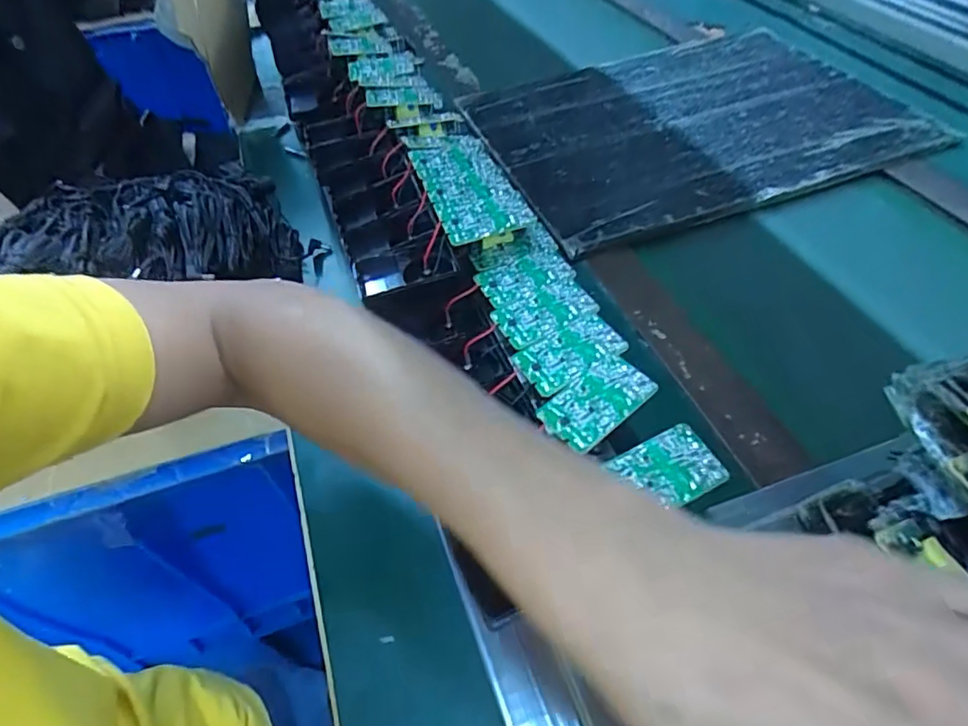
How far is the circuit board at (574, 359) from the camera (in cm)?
34.5
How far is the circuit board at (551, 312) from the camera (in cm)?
36.7
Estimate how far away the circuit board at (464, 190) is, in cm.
43.1
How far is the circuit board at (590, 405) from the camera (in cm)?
32.1
